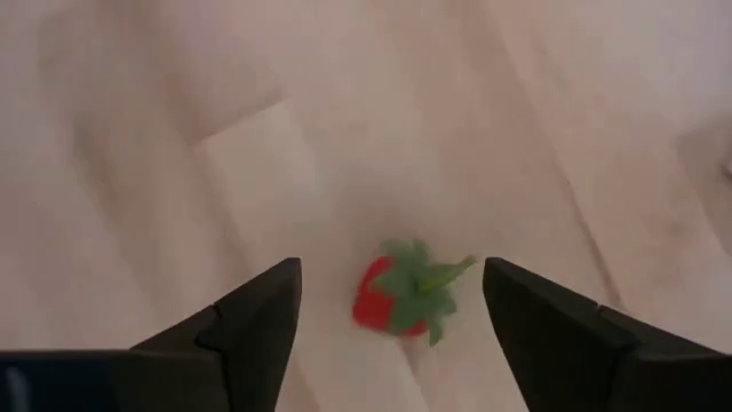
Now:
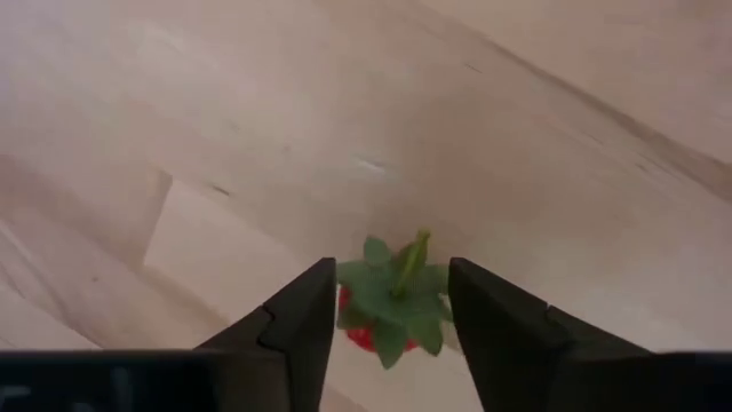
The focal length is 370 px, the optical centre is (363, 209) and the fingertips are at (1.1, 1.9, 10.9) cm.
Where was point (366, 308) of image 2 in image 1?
[391, 289]
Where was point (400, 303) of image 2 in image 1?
[422, 298]
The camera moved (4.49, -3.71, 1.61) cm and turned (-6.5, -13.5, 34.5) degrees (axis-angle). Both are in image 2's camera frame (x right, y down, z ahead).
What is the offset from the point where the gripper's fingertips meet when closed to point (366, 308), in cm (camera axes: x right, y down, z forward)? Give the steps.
Match in image 1: (391, 289)
Lens distortion: small
Without the rotation = (391, 289) rotated by (6.5, 13.5, -34.5) degrees = (506, 194)
Parallax in x = 506 − 366 = 140 px
Pixels from centre = 506 − 363 = 143 px
Depth = (focal length × move right − pixels from centre × move ahead) / parallax = (370 × 4.49 − 143 × 1.61) / 140 = (1661.3 − 230.23) / 140 = 1431.07 / 140 = 10.2 cm
Right of the camera = (x − centre x) × depth / focal length = (366 − 363) × 10.2 / 370 = 0.1 cm
Down from the camera = (y − centre y) × depth / focal length = (308 − 209) × 10.2 / 370 = 2.7 cm
Offset = (right, down, depth) − fingertips = (0.1, 2.7, 10.2) − (1.1, 1.9, 10.9) = (-1.0, 0.8, -0.7) cm
If I closed now, would that point be between the fingertips? yes
